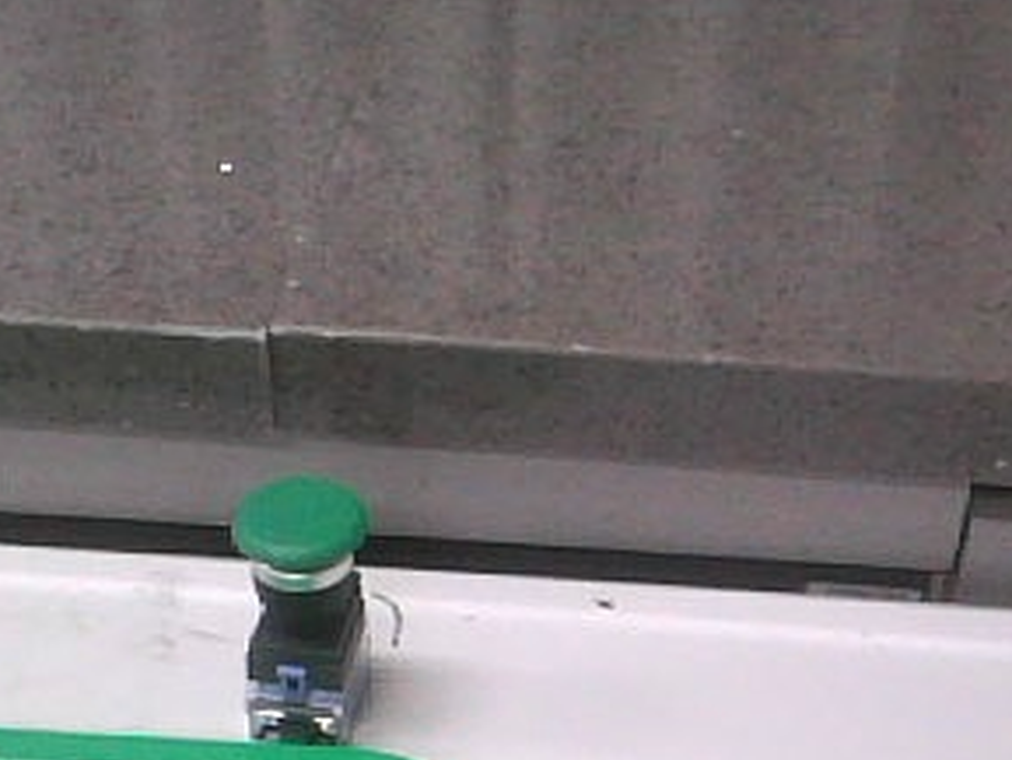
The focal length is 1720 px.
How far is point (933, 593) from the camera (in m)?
0.589
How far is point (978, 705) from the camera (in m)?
0.538
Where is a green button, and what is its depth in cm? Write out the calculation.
Pixel: (295, 527)
Endpoints: (232, 525), (365, 525)
Apparent size = 365 - 232 = 133 px
True size ≈ 3.7 cm
Depth = focal length · true size / apparent size = 1720 · 3.7 / 133 = 47.8 cm
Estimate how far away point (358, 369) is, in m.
0.534
